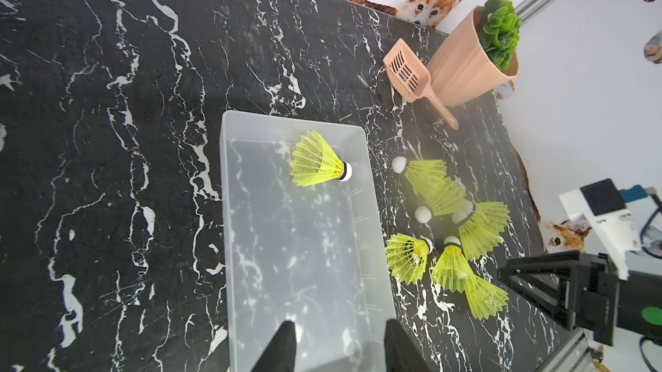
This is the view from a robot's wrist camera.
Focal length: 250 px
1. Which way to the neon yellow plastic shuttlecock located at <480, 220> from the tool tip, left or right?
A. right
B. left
A. right
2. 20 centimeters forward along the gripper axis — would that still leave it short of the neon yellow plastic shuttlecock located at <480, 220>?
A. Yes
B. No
A. Yes
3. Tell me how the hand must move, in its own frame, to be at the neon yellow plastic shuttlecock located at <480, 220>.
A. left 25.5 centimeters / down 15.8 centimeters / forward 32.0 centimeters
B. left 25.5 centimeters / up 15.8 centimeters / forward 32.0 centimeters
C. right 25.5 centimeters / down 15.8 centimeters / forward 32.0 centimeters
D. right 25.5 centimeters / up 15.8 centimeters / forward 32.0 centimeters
C. right 25.5 centimeters / down 15.8 centimeters / forward 32.0 centimeters
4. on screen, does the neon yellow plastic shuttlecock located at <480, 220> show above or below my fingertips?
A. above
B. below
A. above
